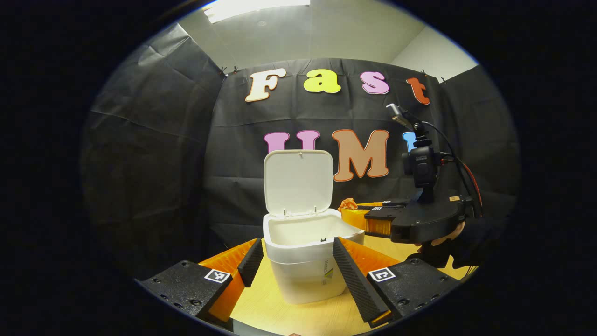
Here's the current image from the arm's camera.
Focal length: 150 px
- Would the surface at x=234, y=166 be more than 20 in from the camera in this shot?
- Yes.
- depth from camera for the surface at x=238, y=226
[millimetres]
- 839 mm.
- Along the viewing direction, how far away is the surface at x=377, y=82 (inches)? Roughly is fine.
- 26 in.
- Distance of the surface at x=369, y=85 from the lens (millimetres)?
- 688 mm.
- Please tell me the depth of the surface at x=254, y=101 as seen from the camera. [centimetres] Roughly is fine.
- 81 cm.
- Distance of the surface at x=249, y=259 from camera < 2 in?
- No.
